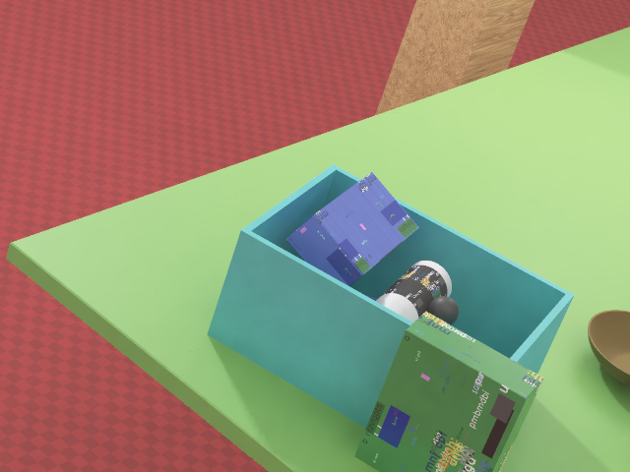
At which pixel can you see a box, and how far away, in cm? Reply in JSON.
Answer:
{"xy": [353, 231], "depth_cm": 211.5}

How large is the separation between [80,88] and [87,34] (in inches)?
12.19

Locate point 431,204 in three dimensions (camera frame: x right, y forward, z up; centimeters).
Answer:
(18.7, 262.2, 5.1)

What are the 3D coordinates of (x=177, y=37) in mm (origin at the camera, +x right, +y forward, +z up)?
(-393, 4676, 567)

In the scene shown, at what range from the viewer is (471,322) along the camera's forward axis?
2.256 metres

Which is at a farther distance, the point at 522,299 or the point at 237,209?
the point at 237,209

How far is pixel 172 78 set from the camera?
446.6 cm

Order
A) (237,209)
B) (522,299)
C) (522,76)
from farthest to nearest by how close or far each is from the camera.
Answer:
(522,76), (237,209), (522,299)

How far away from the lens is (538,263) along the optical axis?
2566 mm

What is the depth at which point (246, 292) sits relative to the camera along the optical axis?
6.886ft

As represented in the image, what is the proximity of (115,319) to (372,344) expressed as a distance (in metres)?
0.343

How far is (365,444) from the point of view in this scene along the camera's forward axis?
79.45 inches

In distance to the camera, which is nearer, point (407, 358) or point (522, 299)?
point (407, 358)

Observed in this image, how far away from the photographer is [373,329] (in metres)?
2.028

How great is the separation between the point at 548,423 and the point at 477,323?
0.547 feet

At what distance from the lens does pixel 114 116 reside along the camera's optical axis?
420.1 centimetres

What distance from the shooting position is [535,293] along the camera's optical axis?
2192 millimetres

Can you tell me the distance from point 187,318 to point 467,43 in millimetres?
1370
